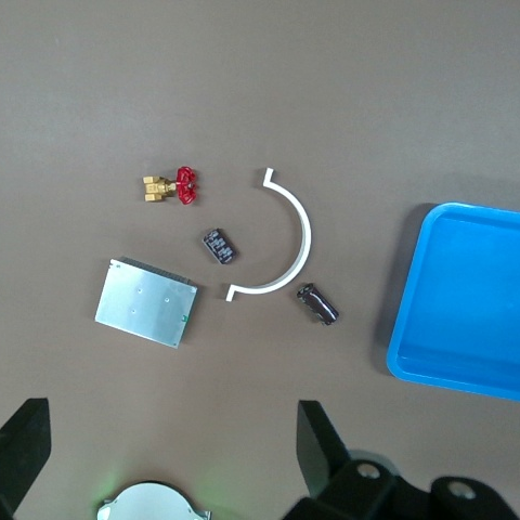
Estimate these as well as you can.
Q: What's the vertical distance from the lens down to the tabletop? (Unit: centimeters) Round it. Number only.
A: 62
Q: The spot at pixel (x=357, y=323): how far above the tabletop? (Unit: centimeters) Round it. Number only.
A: 0
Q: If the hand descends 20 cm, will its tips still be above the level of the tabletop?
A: yep
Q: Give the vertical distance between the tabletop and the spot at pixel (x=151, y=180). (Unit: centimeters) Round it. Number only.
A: 2
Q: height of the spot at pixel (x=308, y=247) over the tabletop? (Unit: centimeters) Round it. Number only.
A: 2
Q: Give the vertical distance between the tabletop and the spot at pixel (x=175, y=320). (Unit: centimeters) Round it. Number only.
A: 4
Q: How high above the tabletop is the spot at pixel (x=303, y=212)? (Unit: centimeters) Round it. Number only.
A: 2
